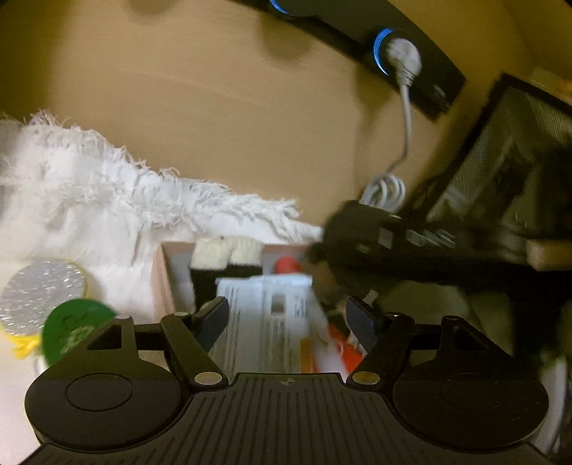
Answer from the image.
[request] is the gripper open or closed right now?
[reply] the gripper is open.
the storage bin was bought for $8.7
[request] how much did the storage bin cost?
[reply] it cost $8.7.
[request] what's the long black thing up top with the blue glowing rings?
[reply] it looks like a power strip.
[request] Is the point at (213, 17) at less than 50 cm from the camera? Return a boolean.
[reply] True
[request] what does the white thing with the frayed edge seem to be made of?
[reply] woven fabric
